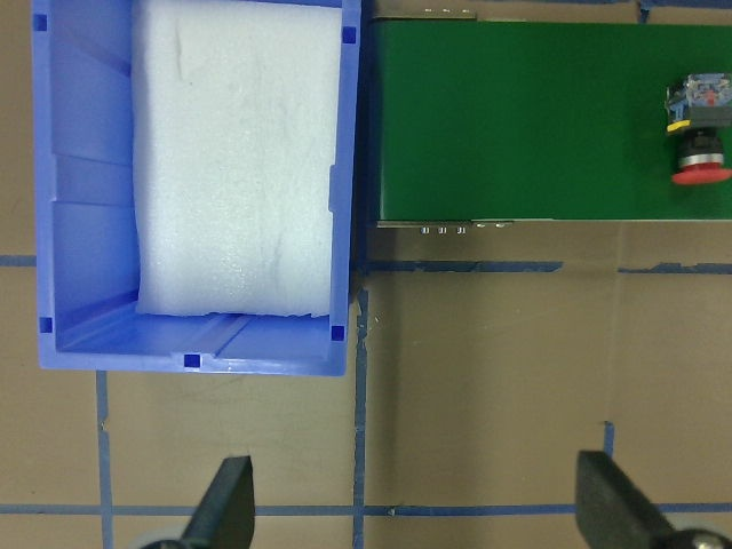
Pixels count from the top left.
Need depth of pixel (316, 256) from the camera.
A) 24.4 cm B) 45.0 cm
B) 45.0 cm
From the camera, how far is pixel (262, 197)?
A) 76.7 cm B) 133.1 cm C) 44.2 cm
C) 44.2 cm
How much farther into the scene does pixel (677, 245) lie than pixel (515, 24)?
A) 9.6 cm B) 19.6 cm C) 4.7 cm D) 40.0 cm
A) 9.6 cm
